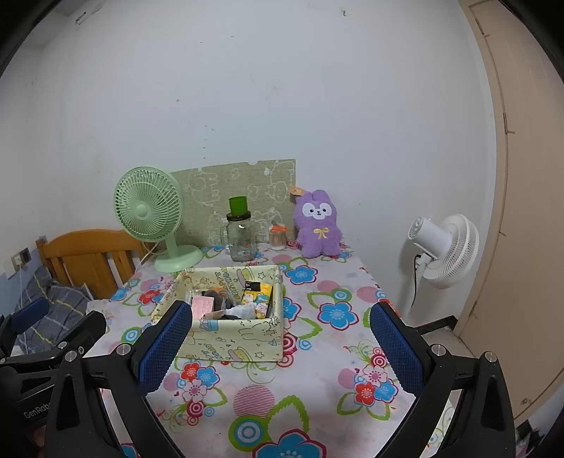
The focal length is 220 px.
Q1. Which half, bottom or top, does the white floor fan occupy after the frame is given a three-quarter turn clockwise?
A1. top

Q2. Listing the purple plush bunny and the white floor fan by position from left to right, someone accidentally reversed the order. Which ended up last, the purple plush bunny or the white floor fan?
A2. the purple plush bunny

